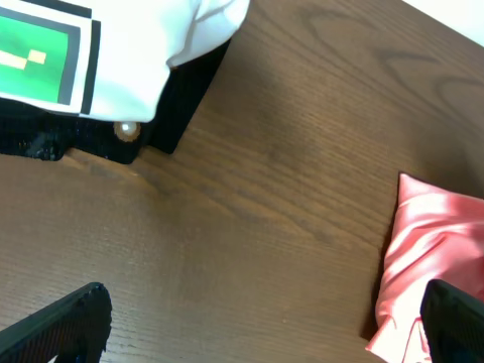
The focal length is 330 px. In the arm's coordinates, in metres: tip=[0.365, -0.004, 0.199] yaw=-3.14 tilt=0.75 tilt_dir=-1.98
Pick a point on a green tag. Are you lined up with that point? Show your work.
Green tag: pixel (4, 50)
Spot straight below the gripper: (174, 268)
Gap right in the image ≈ -0.120 m
Gap up in the image ≈ 0.132 m
Image right, in the arm's axes = (cos(yaw), sin(yaw)) = (cos(-3.14), sin(-3.14)) = (-1.000, -0.002)
Image up, in the arm's axes = (-sin(yaw), cos(yaw)) = (0.002, -1.000)
Move = gap right * image right + gap up * image up = -0.120 * (-1.000, -0.002) + 0.132 * (0.002, -1.000) = (0.120, -0.132) m
Goal = tip + move = (0.365, -0.004) + (0.120, -0.132) = (0.485, -0.136) m
Distance to move = sqrt(0.120^2 + (-0.132)^2) = 0.178 m
Lined up (within 0.02 m)? 0.178 >= 0.02, so no
